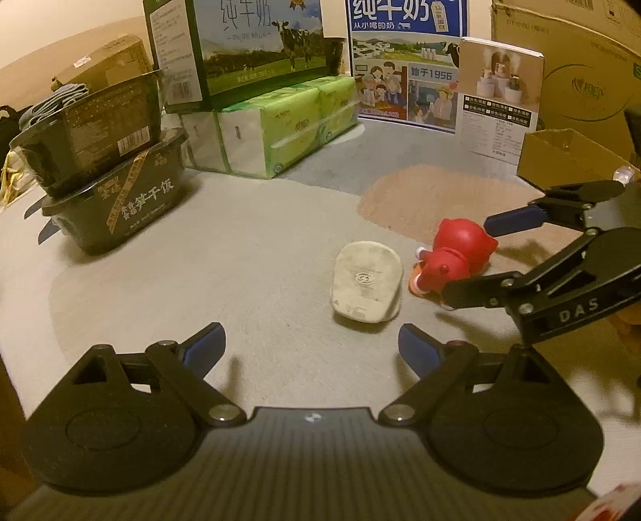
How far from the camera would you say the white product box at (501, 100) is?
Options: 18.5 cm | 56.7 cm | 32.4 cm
32.4 cm
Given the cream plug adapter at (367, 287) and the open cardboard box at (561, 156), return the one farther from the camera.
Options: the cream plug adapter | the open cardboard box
the open cardboard box
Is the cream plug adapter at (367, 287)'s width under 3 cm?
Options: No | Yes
No
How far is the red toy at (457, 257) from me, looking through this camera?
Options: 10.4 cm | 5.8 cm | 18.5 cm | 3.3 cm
18.5 cm
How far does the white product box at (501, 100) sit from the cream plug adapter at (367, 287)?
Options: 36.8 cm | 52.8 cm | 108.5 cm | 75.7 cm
36.8 cm
